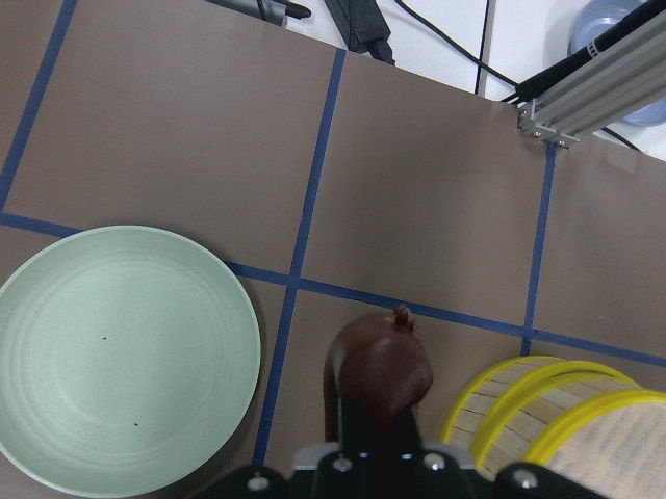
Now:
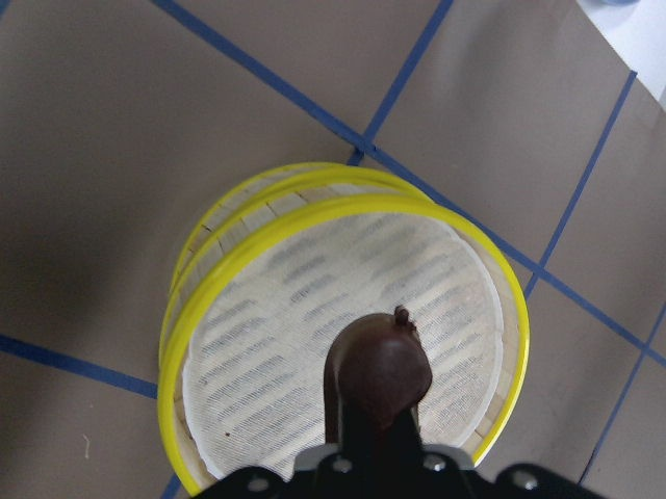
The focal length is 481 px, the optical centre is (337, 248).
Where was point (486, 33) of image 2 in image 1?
[582, 210]
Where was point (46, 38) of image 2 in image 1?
[313, 355]
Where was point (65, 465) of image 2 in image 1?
out of view
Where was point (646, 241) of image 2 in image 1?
out of view
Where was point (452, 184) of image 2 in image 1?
[604, 332]
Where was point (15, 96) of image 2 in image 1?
[306, 400]
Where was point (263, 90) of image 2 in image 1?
[448, 326]
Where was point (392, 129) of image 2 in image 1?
[543, 311]
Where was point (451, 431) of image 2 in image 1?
out of view
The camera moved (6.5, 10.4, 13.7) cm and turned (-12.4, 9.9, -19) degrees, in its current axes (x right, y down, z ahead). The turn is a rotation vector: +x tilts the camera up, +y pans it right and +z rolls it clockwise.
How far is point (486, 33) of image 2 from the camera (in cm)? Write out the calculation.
Same point in image 1: (582, 210)
Lens distortion: small
Corrected for the turn = (582, 210) rotated by (12.4, -9.9, 19) degrees = (506, 176)
Shift in y = 176 - 33 = 143 px
Pixels from centre = 176 - 248 = -72 px
Depth = (focal length * move down - pixels from centre * move ahead) / shift = (481 * 10.4 - (-72) * 13.7) / 143 = (5002.4 - (-986.4)) / 143 = 5988.8 / 143 = 41.9 cm
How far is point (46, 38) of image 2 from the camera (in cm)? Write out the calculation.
Same point in image 1: (313, 355)
Lens distortion: small
Corrected for the turn = (313, 355) rotated by (12.4, -9.9, 19) degrees = (214, 225)
Shift in y = 225 - 38 = 187 px
Pixels from centre = 225 - 248 = -23 px
Depth = (focal length * move down - pixels from centre * move ahead) / shift = (481 * 10.4 - (-23) * 13.7) / 187 = (5002.4 - (-315.1)) / 187 = 5317.5 / 187 = 28.4 cm
